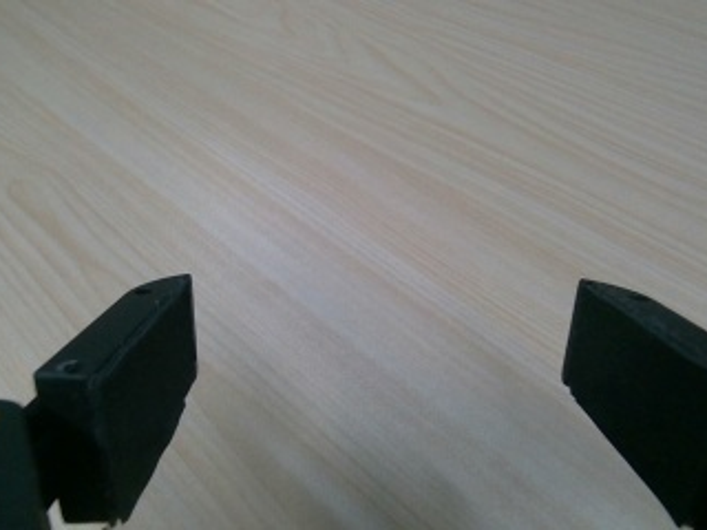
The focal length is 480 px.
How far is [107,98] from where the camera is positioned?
0.219 m

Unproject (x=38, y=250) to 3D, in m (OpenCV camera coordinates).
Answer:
(-0.112, -0.005, 0.165)

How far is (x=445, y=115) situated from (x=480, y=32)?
0.090 metres

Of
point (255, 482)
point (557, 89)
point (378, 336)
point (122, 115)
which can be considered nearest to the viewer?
point (255, 482)

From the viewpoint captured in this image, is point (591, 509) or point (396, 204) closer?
point (591, 509)

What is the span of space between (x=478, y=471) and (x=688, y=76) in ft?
0.868

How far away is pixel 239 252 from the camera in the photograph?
0.172 meters

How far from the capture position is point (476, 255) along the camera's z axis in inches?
7.13

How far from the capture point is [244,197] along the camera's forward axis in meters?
0.188

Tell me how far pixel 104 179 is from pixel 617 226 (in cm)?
20.7

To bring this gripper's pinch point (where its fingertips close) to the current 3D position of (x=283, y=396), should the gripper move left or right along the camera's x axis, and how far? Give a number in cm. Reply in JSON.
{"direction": "left", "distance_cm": 2.5}

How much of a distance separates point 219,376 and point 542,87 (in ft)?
0.719

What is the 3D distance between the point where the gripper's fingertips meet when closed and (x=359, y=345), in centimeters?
4.6

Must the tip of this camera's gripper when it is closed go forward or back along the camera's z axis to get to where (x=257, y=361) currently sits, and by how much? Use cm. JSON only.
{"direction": "forward", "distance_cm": 3.5}

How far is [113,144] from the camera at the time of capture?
200 mm

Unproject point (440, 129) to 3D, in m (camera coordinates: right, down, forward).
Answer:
(0.040, -0.063, 0.225)

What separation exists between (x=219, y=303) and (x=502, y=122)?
160 mm

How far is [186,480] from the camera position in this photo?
126mm

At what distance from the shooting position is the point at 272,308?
6.29 inches

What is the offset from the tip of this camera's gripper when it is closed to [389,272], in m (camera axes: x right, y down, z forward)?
(0.009, -0.004, 0.060)

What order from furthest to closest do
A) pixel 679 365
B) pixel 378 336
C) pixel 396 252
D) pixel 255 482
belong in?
1. pixel 396 252
2. pixel 378 336
3. pixel 255 482
4. pixel 679 365

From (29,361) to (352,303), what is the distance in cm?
10.2

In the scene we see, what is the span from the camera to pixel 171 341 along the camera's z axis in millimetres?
82

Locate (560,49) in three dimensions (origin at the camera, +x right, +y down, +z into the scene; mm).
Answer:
(118, -124, 280)

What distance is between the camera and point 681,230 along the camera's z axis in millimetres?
199

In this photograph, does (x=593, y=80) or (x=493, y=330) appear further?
(x=593, y=80)

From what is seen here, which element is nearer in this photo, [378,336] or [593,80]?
[378,336]
